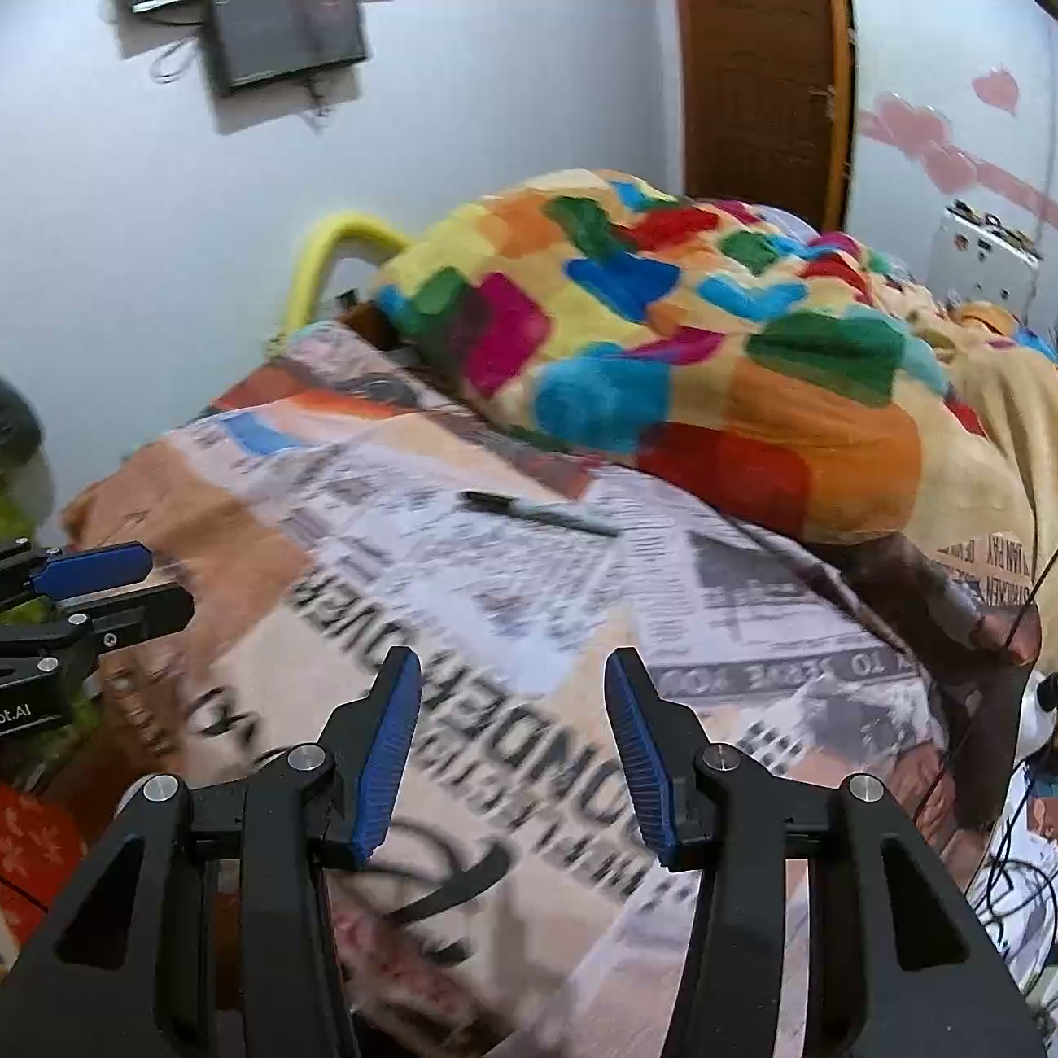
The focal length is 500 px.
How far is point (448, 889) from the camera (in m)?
0.228
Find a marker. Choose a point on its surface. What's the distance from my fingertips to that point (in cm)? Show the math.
Where the fingertips would meet: at (510, 676), depth ≈ 12.9 cm
Marker: at (564, 516), depth ≈ 38.4 cm
Forward = object depth − fingertip depth = 38.4 − 12.9 = 25.5 cm
Right of the fingertips ≈ 4.3 cm
Down from the fingertips ≈ -5.3 cm
Distance = √(forward² + right² + down²) = √(25.5² + 4.3² + (-5.3)²) = 26.4 cm
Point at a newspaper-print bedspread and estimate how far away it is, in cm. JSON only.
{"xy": [514, 916], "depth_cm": 21.5}
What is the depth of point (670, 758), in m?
0.080
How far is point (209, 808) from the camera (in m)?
0.065
